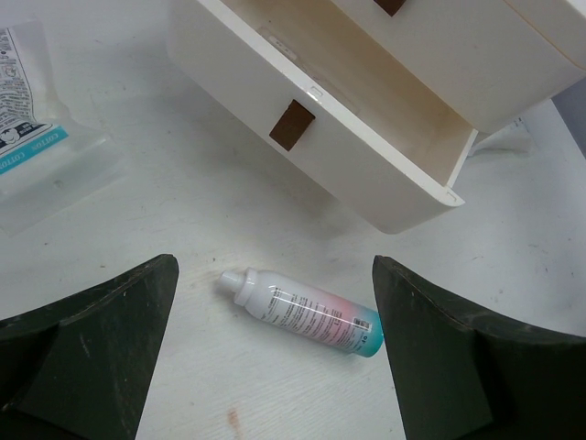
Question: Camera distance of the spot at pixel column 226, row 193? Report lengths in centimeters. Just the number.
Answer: 36.3

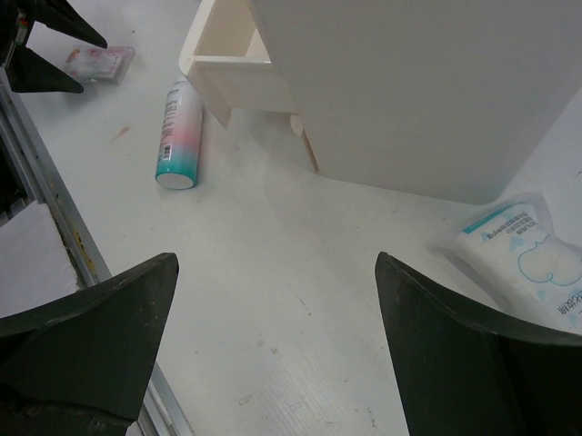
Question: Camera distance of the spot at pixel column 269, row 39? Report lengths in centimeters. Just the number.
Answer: 22.1

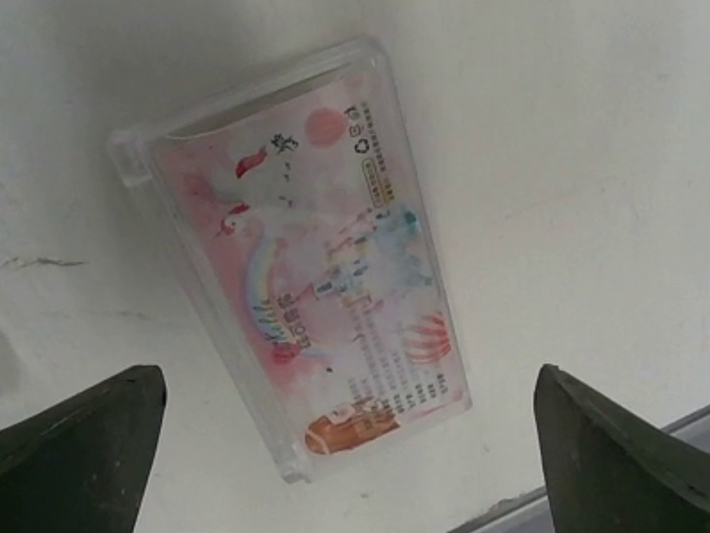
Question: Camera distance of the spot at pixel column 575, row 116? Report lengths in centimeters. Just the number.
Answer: 19.2

